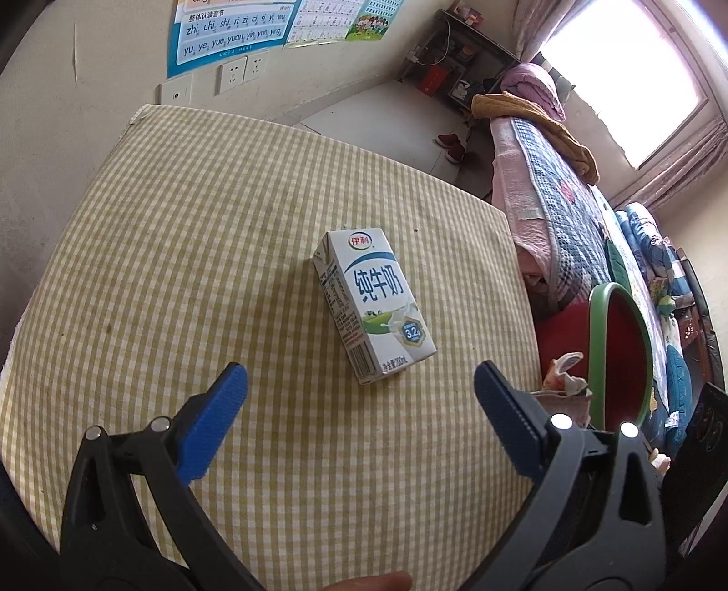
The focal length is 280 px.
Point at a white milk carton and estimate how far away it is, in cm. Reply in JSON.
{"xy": [374, 306], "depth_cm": 19.0}
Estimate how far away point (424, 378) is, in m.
0.226
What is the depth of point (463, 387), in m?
0.237
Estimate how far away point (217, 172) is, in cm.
22.9
